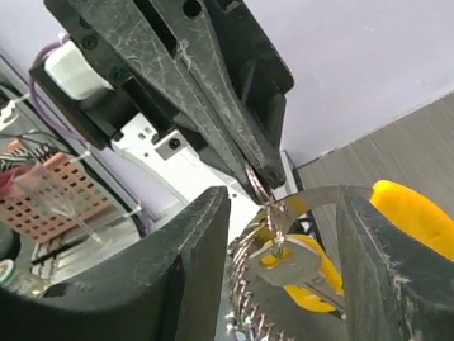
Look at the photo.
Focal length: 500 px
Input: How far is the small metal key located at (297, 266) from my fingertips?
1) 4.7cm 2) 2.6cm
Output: 1) 4.7cm
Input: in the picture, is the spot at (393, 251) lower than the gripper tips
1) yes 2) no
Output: 1) yes
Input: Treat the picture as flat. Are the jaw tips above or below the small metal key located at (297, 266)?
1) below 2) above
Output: 2) above
